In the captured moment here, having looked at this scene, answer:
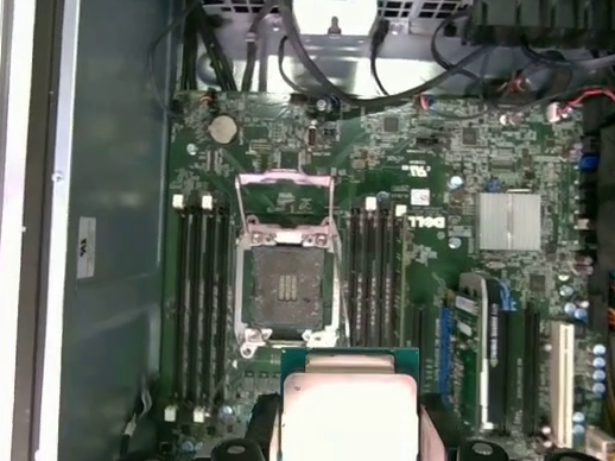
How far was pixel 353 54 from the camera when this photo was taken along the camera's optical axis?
361mm

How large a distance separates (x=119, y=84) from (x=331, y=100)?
0.488 feet

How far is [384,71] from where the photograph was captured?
1.177ft

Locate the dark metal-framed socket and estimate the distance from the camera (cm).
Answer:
[286, 286], 34.3 cm

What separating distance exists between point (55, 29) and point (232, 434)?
0.916 ft

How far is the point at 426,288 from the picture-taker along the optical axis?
0.342m

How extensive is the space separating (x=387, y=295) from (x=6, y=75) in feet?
1.135

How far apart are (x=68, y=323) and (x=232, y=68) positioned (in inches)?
9.36

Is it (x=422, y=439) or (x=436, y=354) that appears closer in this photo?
(x=422, y=439)

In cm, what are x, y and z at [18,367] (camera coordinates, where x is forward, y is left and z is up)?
(19.6, 11.9, -5.6)

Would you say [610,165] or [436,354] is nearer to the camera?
[610,165]

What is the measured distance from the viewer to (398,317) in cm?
34.0

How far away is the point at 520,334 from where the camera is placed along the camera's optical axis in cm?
33.6

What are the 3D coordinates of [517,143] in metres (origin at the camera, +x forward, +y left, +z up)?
(0.341, -0.155, 0.065)

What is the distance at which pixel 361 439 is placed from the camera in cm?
14.9

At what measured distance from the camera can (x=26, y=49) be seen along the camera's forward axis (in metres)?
0.376

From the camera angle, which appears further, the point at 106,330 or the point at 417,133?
the point at 417,133

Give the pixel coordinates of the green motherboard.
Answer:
(443, 238)

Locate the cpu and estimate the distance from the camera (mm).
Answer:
(348, 434), 149 mm

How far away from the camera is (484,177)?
342mm
